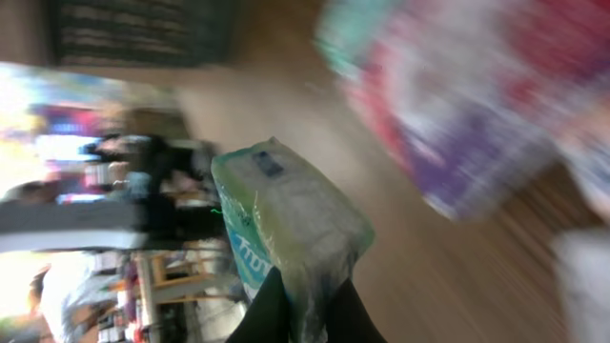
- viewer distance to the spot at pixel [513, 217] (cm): 19.5
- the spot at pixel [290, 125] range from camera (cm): 41.5
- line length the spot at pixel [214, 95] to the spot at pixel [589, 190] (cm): 63.2
